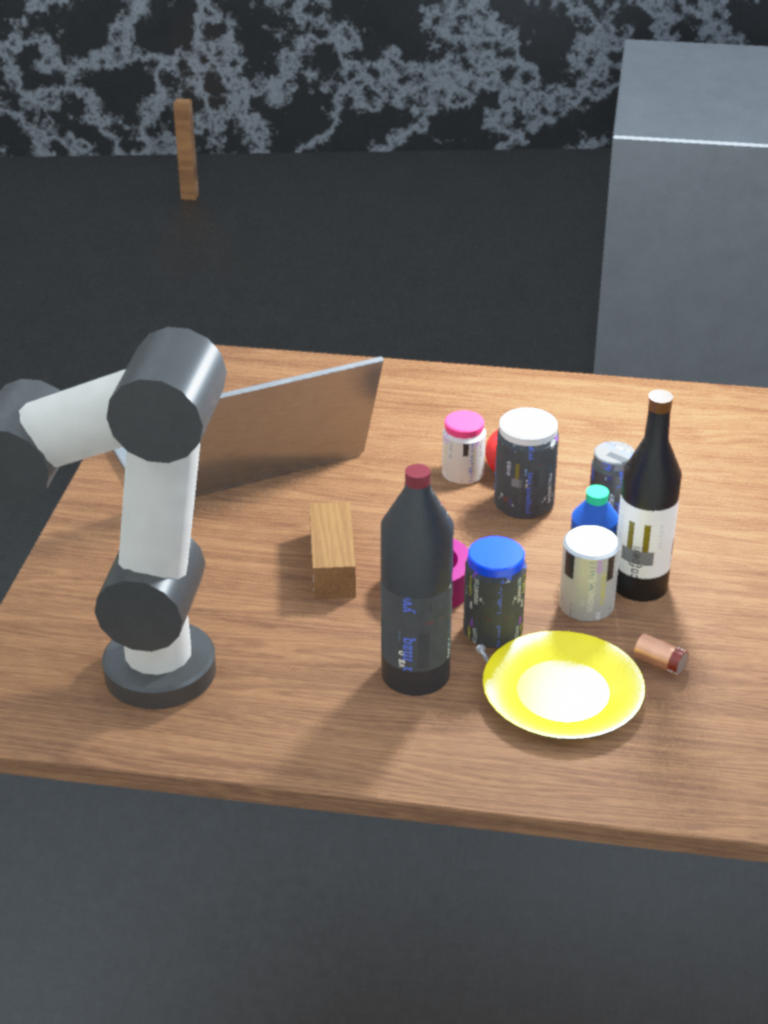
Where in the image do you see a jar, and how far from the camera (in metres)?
(526,463), 2.284 metres

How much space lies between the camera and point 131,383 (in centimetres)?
175.2

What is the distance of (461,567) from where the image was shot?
217.4 cm

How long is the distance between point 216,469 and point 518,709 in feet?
2.052

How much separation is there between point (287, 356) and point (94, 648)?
791mm

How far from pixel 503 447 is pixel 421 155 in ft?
11.176

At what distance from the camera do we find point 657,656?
6.757 feet

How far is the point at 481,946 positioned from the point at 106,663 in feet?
3.407

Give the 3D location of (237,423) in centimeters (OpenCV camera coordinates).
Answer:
(-20.7, -12.5, 228.9)

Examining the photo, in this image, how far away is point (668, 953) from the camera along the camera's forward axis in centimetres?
273.9

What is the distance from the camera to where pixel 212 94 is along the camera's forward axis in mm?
5405

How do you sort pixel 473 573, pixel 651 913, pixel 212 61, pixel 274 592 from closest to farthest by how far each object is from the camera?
pixel 473 573, pixel 274 592, pixel 651 913, pixel 212 61

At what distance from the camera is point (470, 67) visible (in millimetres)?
5376

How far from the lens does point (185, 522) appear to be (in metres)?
1.904

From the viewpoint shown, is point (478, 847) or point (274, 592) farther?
point (478, 847)

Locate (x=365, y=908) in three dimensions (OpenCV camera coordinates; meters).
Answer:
(-0.032, 0.690, 2.821)

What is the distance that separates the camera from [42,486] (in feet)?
6.297

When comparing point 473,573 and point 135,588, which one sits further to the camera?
point 473,573
